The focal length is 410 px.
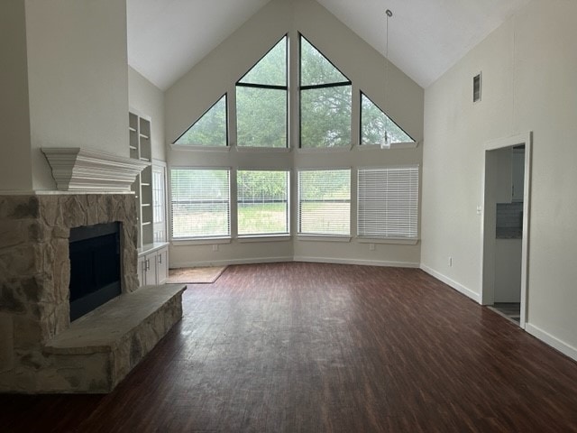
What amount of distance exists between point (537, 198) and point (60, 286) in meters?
4.35

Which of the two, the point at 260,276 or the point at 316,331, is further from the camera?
the point at 260,276

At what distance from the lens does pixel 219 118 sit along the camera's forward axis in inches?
310

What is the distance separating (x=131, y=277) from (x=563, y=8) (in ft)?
16.1

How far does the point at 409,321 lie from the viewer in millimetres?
4520

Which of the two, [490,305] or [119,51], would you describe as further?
[490,305]

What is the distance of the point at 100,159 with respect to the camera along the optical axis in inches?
140

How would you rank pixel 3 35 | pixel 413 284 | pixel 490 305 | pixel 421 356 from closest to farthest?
pixel 3 35 → pixel 421 356 → pixel 490 305 → pixel 413 284

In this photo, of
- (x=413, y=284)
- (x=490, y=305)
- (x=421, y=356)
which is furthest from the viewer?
(x=413, y=284)

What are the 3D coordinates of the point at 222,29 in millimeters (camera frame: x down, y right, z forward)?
(-3352, -1187, 7258)

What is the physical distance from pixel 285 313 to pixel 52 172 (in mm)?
2876

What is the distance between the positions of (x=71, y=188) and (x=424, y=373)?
10.5 ft

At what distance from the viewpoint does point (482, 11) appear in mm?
4684

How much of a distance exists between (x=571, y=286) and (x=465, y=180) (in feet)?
7.98

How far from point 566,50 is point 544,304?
91.2 inches

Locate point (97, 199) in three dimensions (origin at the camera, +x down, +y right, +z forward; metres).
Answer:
(-0.15, -1.75, 3.72)

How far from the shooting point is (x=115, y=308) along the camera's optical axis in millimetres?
3732

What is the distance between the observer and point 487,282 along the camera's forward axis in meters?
5.12

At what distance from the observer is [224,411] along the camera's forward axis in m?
2.67

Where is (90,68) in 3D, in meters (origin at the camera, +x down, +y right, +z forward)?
(-1.37, -1.83, 3.74)

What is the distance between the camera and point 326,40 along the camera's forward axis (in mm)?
7859

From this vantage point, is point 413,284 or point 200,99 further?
point 200,99

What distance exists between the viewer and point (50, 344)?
2.89 meters
